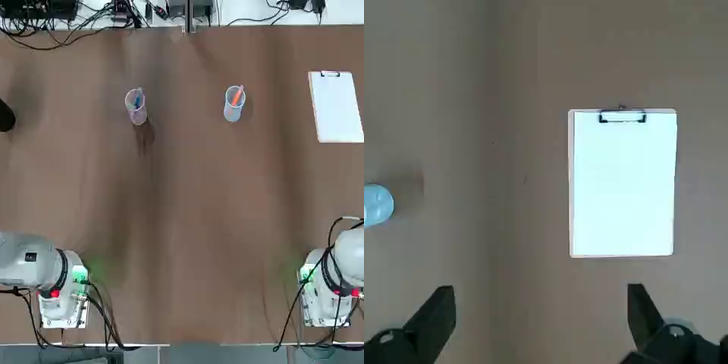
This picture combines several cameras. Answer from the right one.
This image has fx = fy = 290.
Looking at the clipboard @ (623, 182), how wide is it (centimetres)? 22.1 centimetres
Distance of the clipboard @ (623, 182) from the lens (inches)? 24.0 inches
